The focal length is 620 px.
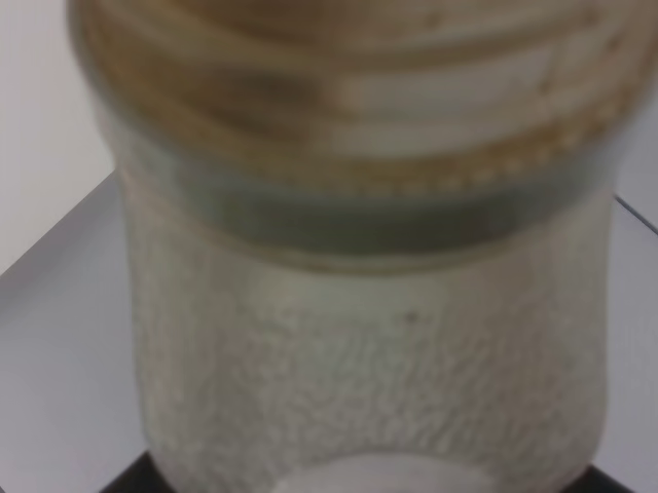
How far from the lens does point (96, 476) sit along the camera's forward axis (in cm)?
37.4

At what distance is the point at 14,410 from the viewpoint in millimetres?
350

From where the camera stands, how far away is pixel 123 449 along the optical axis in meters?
0.379

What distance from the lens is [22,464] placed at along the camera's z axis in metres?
0.378

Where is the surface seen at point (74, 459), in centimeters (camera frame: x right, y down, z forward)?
(-15.4, 12.7, 37.9)

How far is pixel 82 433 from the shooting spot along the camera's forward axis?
0.382 meters

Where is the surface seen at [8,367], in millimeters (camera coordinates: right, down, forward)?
(-158, 59, 309)

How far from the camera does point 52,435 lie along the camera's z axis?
0.379 metres

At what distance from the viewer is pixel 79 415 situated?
382 millimetres

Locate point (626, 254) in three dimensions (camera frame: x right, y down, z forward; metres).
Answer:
(0.144, 0.003, 0.309)

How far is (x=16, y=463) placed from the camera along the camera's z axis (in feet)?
1.238

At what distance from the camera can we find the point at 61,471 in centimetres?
37.7
